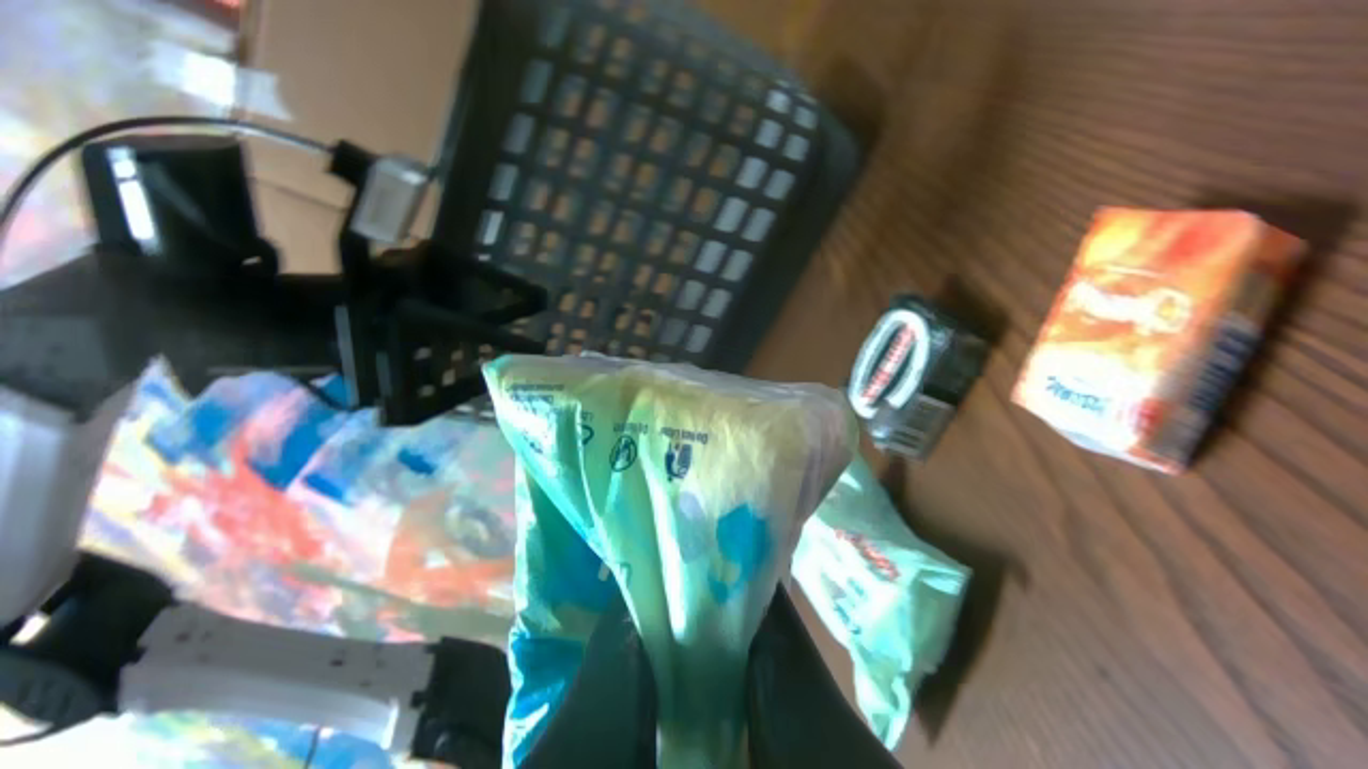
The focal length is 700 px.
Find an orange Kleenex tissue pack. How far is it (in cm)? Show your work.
Location: (1180, 274)
Edges: (1090, 448), (1211, 212)
Size in the image = √((1211 - 1090)² + (448 - 212)²) = 265 px
True size ≈ 7.5 cm
Distance from the camera = focal length × true size / size in the image = 700 × 7.5 / 265 = 19.8 cm
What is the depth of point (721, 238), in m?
0.52
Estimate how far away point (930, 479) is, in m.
0.32
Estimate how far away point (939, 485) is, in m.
0.31
